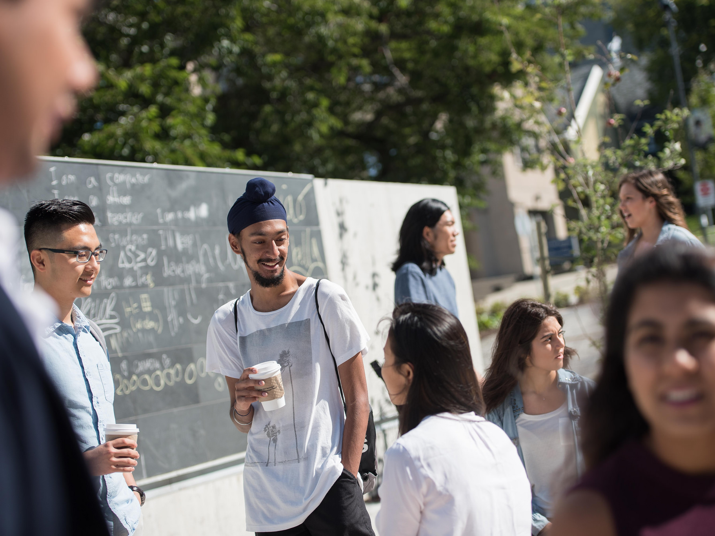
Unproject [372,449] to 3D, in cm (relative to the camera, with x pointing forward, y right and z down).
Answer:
(311, 7, 83)

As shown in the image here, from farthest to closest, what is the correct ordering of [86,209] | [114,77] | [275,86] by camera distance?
[275,86], [114,77], [86,209]

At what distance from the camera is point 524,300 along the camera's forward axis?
128 inches

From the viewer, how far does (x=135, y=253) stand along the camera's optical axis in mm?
4760

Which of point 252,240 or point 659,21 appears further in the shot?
point 659,21

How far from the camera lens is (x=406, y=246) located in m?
4.44

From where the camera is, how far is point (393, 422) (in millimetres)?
6415

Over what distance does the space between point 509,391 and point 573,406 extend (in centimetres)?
28

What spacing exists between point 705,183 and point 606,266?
13571mm

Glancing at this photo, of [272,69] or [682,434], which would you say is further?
[272,69]

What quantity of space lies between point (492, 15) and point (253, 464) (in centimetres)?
1285

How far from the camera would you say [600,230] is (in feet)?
21.9

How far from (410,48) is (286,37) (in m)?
2.98

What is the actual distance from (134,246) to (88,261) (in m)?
1.94

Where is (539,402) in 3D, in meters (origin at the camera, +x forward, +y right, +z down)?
(3.06, 0.82, 0.60)

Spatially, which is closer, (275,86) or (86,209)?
(86,209)

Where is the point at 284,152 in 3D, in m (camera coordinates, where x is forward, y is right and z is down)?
(13.21, -1.41, -2.24)

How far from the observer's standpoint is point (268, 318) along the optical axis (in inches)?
118

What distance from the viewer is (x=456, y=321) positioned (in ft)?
7.80

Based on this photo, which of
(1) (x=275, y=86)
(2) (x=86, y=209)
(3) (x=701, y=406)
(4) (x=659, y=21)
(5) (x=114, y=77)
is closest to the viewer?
(3) (x=701, y=406)

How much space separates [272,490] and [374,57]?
44.7 feet

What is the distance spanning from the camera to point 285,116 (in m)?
12.7

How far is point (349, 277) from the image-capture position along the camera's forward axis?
21.0 feet
